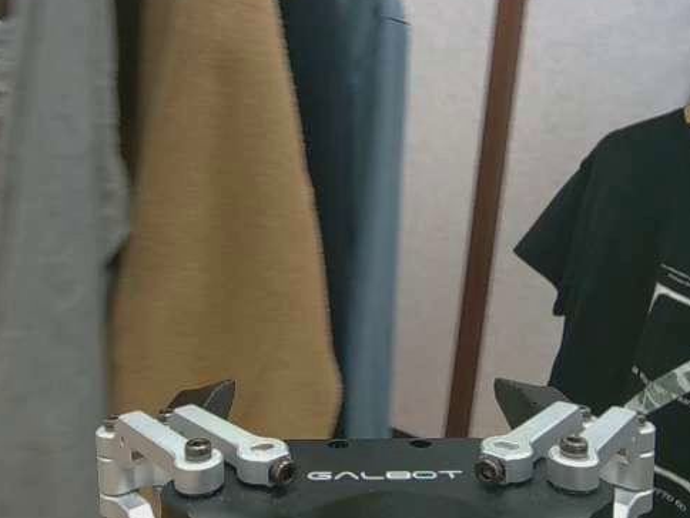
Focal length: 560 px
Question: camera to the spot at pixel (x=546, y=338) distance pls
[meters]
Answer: 1.477

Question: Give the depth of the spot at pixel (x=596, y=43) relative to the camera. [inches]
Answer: 42.1

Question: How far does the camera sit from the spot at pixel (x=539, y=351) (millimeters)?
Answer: 1472

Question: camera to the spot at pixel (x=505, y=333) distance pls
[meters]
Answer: 1.498

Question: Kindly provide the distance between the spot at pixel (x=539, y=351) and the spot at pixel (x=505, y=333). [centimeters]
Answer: 9.8

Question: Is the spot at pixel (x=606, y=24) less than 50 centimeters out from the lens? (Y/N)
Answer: N

